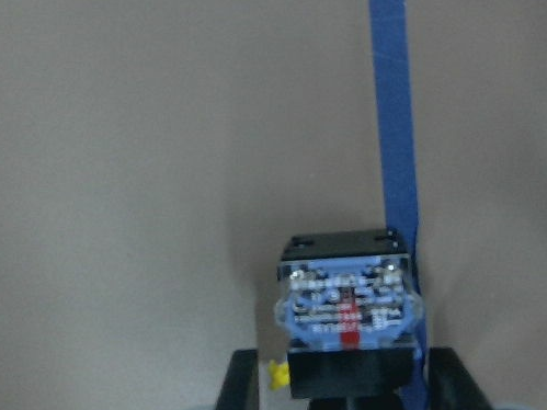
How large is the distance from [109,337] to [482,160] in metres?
0.126

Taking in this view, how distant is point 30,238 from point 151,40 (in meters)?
0.072

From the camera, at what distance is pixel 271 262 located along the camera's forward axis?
0.154m

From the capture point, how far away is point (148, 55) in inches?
5.77

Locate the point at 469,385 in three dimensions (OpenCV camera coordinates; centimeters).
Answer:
(5.0, 4.6, 12.8)

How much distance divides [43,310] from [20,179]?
0.042 m

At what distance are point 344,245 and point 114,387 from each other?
92mm

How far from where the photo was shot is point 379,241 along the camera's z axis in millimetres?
134

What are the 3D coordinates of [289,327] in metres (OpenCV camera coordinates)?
(0.004, 0.030, 0.125)

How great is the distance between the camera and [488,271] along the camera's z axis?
146 mm

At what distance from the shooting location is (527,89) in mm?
135

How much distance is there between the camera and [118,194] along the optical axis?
0.511ft

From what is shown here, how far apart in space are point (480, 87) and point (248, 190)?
0.235ft

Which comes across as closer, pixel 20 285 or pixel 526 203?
pixel 526 203

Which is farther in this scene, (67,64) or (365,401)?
(67,64)

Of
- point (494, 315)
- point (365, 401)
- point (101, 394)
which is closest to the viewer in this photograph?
point (365, 401)

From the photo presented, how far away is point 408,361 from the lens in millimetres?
122

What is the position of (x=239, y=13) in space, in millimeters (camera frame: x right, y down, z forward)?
(-9, -53, 141)

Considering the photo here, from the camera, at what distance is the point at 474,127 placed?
0.139 metres

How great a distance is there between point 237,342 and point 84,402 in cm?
5.6

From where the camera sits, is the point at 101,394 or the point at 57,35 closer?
the point at 57,35

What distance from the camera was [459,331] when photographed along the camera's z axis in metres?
0.151

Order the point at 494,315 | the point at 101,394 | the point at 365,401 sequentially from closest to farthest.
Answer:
1. the point at 365,401
2. the point at 494,315
3. the point at 101,394
